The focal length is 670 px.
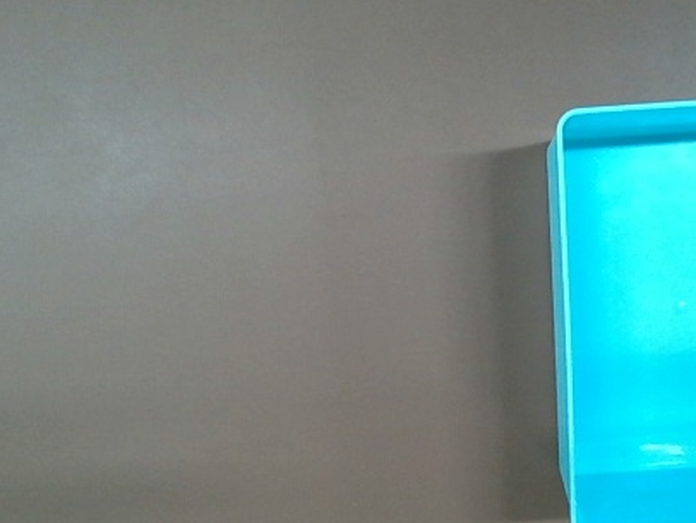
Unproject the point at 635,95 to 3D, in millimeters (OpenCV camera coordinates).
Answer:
(242, -140, 547)

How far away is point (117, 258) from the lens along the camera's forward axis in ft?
2.012

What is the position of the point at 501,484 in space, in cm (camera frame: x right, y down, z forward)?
(14.0, 20.4, 58.2)

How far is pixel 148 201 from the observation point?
23.87 inches

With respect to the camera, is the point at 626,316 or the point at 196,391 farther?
the point at 196,391

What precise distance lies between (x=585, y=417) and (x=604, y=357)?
57mm

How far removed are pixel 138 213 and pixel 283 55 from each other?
0.609ft

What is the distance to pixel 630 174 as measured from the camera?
551 mm

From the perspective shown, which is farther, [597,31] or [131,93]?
[131,93]

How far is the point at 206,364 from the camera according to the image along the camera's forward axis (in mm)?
609

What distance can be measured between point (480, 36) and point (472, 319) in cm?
23.9

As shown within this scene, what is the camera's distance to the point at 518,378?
1.884 feet

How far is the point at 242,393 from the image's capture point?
1.991 feet

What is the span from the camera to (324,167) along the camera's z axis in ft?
1.918

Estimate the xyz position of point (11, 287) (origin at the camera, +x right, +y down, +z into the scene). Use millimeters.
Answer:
(-298, 25, 628)

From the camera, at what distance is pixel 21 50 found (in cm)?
61.2

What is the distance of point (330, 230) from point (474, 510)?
0.287 m

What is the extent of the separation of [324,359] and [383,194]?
0.154 m

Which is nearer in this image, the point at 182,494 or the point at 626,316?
the point at 626,316

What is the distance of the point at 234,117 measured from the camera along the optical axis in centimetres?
59.2

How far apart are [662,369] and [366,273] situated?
0.911 feet
